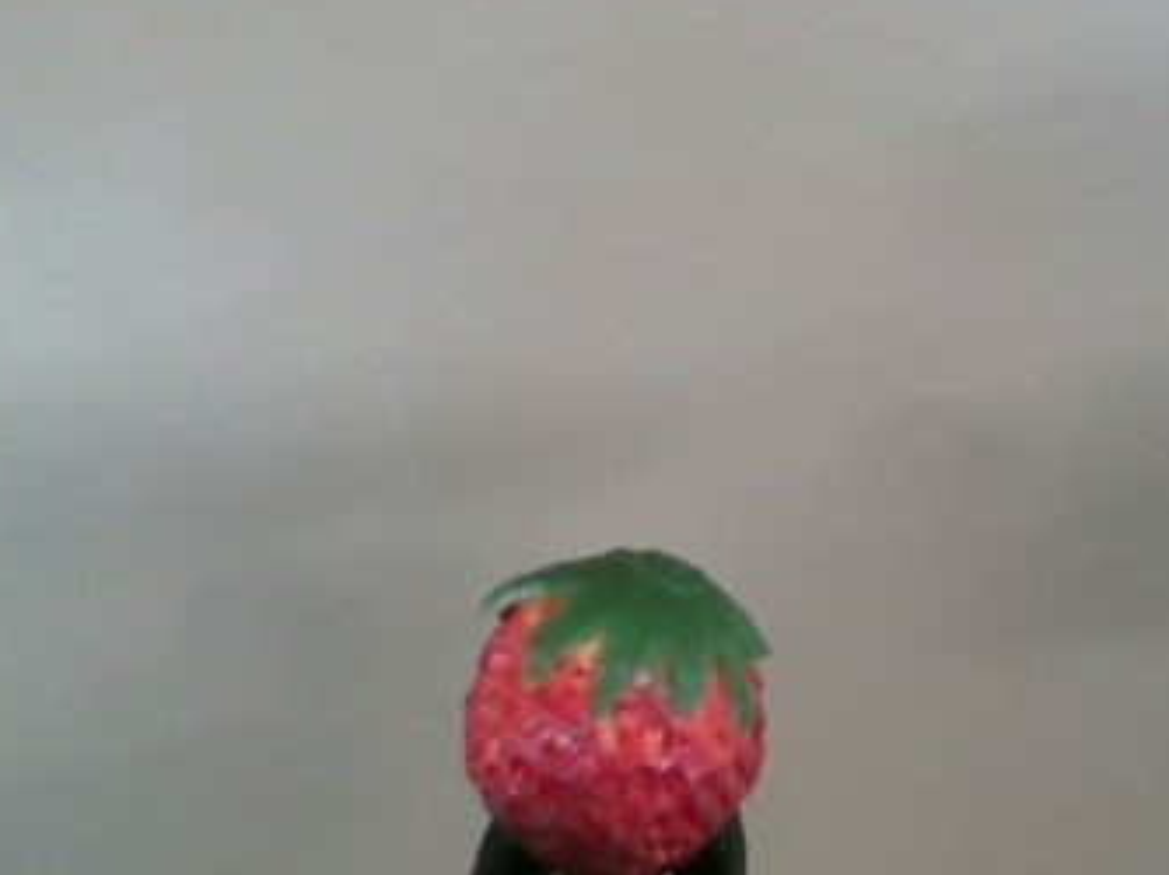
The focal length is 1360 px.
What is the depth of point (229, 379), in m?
0.26
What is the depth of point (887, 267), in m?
0.24
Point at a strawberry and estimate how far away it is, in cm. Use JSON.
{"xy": [614, 708], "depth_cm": 13.2}
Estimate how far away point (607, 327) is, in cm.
24.8
